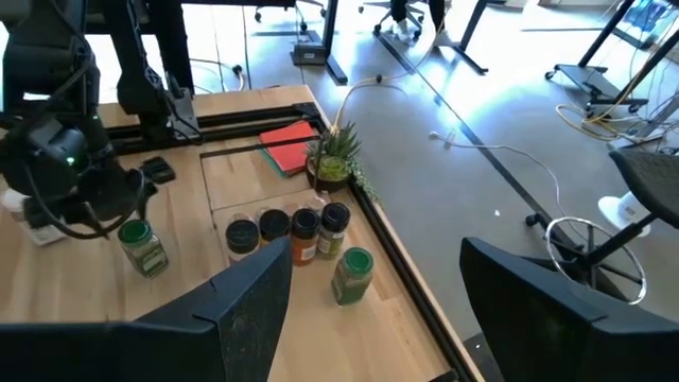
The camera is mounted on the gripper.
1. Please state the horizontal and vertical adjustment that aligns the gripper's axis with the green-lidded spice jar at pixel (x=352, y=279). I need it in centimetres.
0.2 left, then 22.9 down
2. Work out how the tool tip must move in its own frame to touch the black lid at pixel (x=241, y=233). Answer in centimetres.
15.6 left, then 16.4 down, then 32.7 forward
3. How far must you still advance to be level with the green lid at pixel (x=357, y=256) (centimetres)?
32.8
